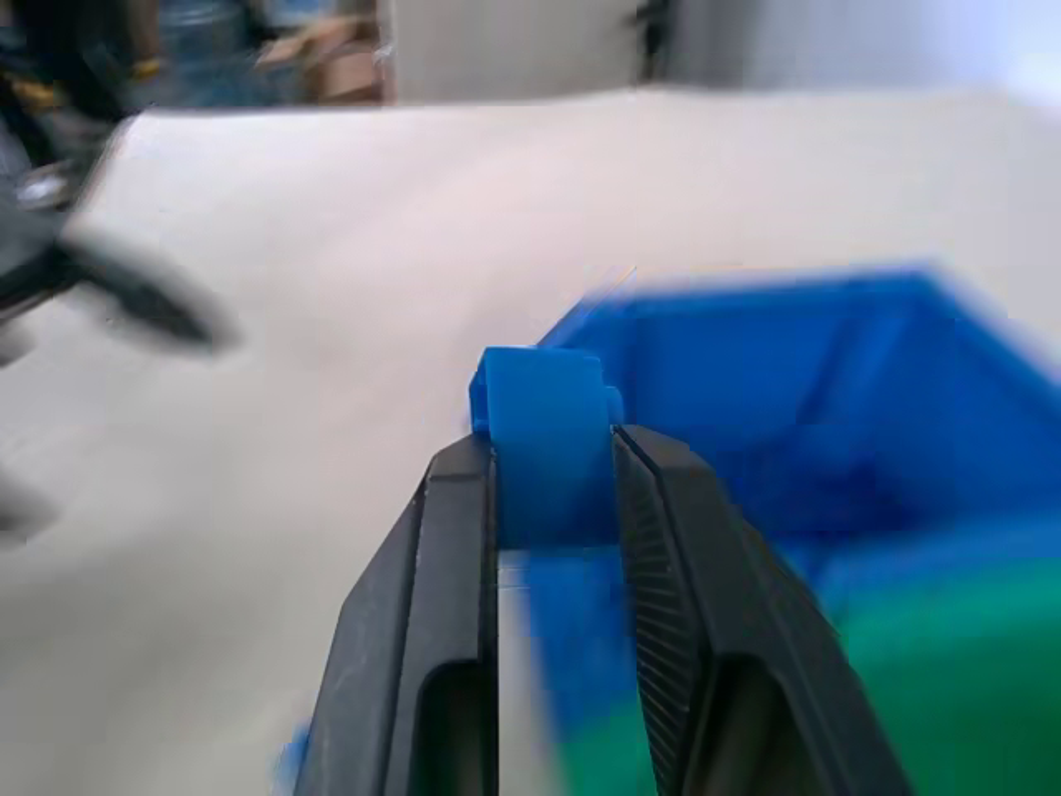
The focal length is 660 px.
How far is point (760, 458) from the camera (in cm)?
26.3
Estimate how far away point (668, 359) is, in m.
0.23
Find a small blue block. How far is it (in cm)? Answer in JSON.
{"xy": [546, 438], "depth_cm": 9.7}
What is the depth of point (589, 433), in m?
0.10
